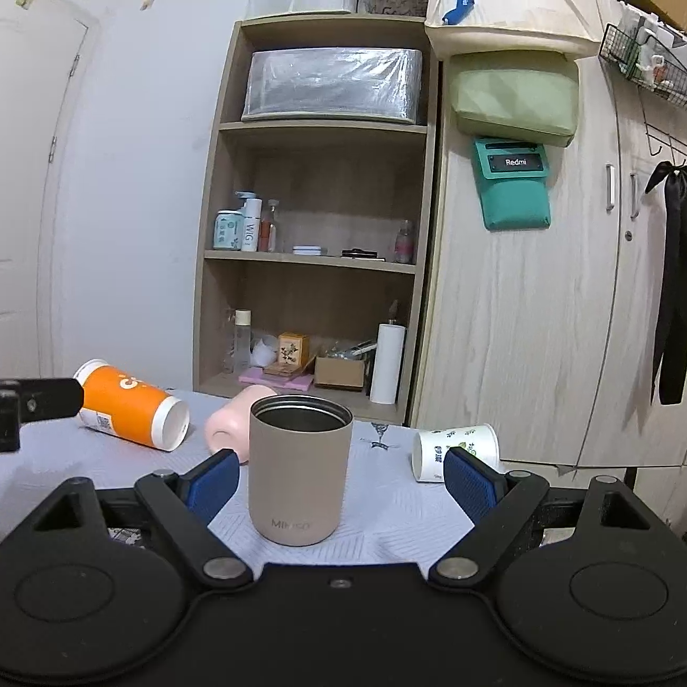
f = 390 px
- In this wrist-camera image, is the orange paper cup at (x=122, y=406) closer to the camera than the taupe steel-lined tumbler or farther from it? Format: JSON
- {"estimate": "farther"}
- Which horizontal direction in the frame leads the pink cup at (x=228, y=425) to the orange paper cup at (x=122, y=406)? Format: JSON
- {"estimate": "left"}
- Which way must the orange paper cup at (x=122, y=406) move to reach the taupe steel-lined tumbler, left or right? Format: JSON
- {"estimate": "right"}
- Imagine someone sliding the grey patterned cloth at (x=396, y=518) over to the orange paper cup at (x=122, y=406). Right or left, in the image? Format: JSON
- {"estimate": "left"}
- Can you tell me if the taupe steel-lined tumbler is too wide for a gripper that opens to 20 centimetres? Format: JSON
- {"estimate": false}
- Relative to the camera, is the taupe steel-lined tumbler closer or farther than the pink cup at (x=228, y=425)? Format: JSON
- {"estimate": "closer"}
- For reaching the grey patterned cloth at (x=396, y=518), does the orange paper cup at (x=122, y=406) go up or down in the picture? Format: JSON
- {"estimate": "down"}
